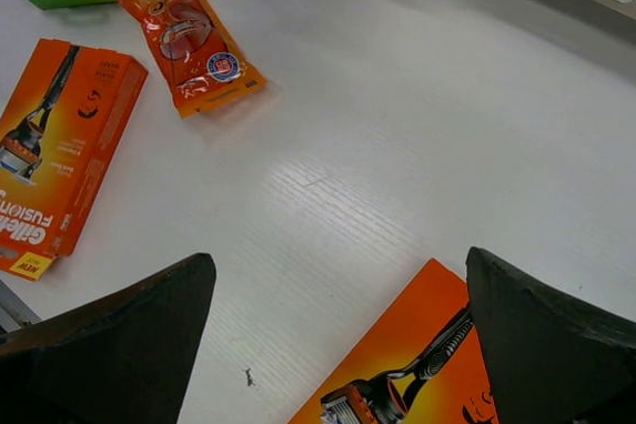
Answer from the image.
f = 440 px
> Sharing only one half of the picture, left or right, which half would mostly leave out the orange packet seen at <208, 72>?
right
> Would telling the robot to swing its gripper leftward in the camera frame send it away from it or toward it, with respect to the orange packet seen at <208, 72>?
toward it
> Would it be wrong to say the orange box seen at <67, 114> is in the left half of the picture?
no
